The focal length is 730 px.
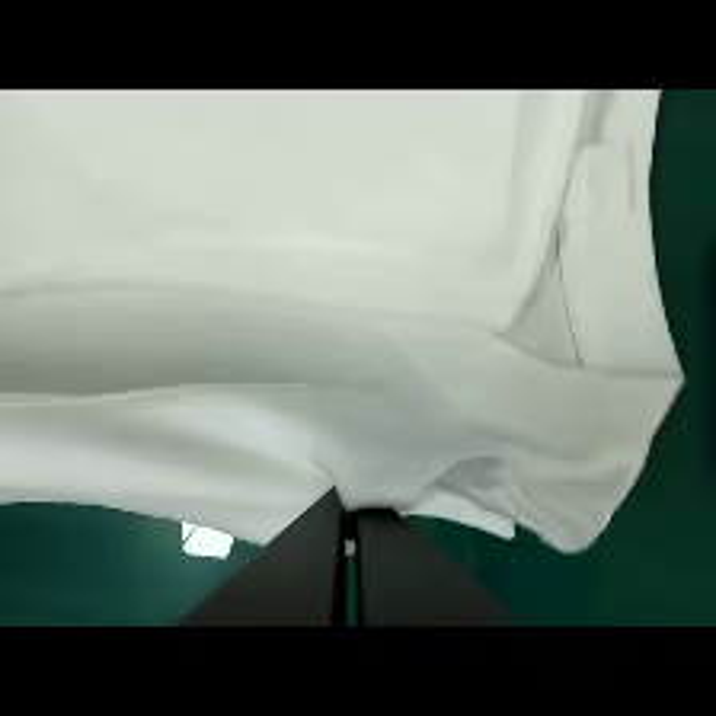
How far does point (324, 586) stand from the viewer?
0.120 m

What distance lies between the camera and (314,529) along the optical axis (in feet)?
0.456

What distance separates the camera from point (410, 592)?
0.366ft

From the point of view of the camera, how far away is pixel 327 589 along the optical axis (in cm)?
12.2

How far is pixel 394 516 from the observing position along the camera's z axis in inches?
5.77
